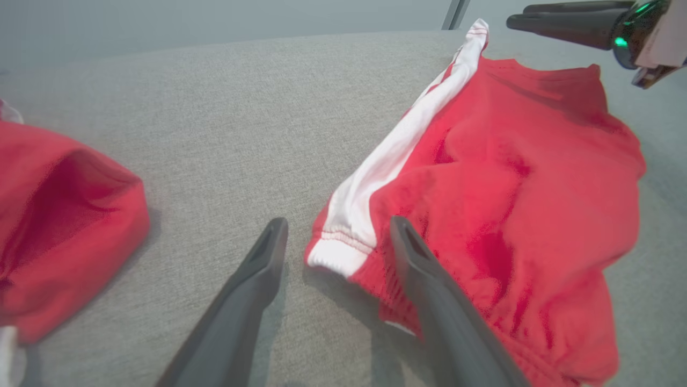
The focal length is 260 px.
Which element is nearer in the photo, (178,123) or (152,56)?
(178,123)

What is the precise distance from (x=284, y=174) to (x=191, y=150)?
60 millimetres

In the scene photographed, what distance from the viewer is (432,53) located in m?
0.31

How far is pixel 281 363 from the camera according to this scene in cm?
10.9

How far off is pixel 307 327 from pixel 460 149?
137mm

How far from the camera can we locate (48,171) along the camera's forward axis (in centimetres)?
8.3

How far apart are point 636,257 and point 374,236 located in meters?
0.19

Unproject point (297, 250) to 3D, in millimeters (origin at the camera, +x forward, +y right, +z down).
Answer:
(135, -23, 23)

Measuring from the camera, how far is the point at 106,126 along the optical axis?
0.17m

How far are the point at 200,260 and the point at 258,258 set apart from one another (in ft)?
0.20

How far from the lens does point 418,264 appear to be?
0.08 metres

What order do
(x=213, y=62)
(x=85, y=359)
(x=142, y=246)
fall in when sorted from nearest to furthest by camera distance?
1. (x=85, y=359)
2. (x=142, y=246)
3. (x=213, y=62)

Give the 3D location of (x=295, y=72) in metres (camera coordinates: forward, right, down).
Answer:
(0.237, -0.042, -0.120)

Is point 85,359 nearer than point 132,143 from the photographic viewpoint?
Yes

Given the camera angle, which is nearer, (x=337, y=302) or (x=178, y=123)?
(x=337, y=302)

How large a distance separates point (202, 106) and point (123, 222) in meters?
0.11

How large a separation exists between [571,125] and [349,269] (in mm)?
244

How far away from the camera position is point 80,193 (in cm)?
10.1

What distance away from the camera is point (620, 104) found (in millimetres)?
294

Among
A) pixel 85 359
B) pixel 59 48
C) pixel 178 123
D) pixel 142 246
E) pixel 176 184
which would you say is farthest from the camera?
pixel 59 48

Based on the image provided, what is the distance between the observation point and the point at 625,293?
0.15 m

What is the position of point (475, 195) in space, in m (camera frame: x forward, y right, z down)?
(0.142, 0.072, -0.006)

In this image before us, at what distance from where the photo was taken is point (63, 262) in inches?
3.74
